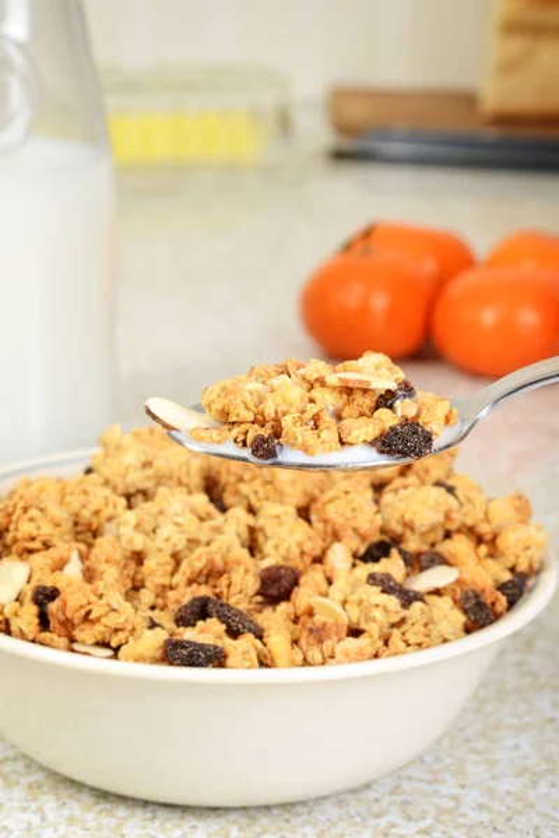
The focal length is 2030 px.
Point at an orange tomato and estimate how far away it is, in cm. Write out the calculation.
Position in the image: (418, 249)
Edge pixels: (357, 233), (473, 263)
Span in the image = √((473 - 357)² + (263 - 233)²) = 120 px
True span ≈ 5.8 cm
Depth = focal length × true span / span in the image = 2030 × 5.8 / 120 = 98.1 cm
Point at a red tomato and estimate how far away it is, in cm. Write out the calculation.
Position in the image: (366, 305)
Edge pixels: (301, 305), (428, 305)
Span in the image = 428 - 301 = 127 px
True span ≈ 5.9 cm
Depth = focal length × true span / span in the image = 2030 × 5.9 / 127 = 94.3 cm
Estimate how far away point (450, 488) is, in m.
0.654
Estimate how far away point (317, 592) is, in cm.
61.3
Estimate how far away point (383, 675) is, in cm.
57.8
